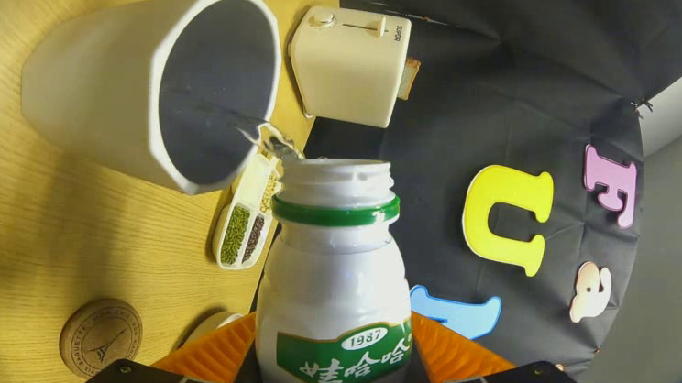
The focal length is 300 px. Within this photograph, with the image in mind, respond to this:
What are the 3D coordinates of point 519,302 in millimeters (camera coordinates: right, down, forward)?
(508, 361, 690)

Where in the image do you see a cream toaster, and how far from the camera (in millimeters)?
(349, 66), 363 millimeters

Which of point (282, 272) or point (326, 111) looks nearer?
point (282, 272)

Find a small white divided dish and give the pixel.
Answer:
(245,219)

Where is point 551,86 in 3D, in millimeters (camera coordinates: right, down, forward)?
(781, -449, 849)

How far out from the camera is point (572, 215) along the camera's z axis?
75.1 centimetres

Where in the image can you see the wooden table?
(1, 219)

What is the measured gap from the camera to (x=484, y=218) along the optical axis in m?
0.73

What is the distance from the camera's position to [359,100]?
0.45m

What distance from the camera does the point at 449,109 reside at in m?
0.79

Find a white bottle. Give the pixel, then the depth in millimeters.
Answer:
[335,310], 82 millimeters

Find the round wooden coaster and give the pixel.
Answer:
(100, 337)

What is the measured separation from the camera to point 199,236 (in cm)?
28.9

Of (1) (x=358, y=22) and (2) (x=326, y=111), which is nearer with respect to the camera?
(1) (x=358, y=22)

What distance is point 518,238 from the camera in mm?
726

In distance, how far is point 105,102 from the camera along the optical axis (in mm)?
61

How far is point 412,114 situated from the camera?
0.78 metres

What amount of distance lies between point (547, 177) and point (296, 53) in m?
0.82

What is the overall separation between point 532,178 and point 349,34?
72.0 centimetres

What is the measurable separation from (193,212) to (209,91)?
19.8 centimetres

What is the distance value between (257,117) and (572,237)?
1.01 meters

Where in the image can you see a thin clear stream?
[261, 139]

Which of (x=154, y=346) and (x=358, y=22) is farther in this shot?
(x=358, y=22)
